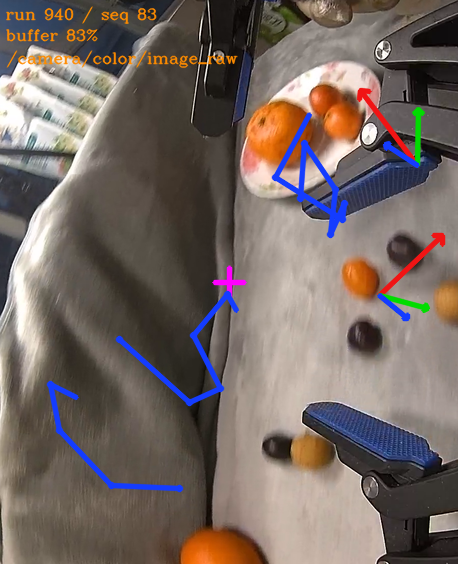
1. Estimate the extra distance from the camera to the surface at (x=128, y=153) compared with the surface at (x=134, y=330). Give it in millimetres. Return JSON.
{"result_mm": 49}
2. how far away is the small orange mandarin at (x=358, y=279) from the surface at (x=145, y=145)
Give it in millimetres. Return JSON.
{"result_mm": 266}
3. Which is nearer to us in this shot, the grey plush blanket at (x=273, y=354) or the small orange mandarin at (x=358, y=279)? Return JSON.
{"result": "small orange mandarin"}
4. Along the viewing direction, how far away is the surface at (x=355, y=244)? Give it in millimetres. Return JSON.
{"result_mm": 228}
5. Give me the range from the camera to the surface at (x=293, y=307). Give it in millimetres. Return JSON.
{"result_mm": 257}
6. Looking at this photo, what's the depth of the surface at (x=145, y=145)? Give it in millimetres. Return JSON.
{"result_mm": 321}
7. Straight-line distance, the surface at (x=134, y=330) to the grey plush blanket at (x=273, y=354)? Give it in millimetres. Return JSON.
{"result_mm": 119}
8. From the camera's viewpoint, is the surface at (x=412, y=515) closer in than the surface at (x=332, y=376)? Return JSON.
{"result": true}
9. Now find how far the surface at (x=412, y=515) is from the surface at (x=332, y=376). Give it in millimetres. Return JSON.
{"result_mm": 161}
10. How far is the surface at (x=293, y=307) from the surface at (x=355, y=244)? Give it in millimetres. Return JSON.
{"result_mm": 74}
